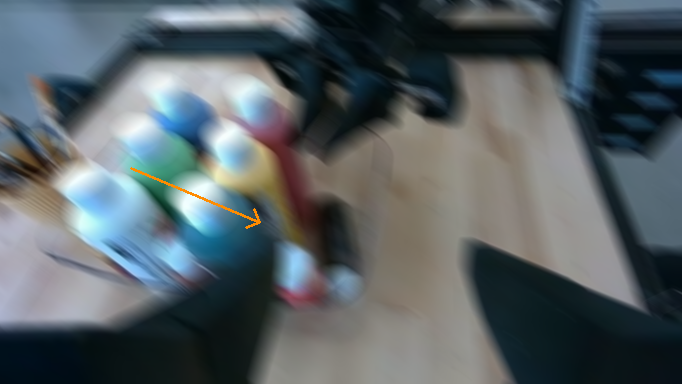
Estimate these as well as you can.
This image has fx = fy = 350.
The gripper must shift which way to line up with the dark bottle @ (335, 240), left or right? Left.
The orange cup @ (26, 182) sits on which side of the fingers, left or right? Left.
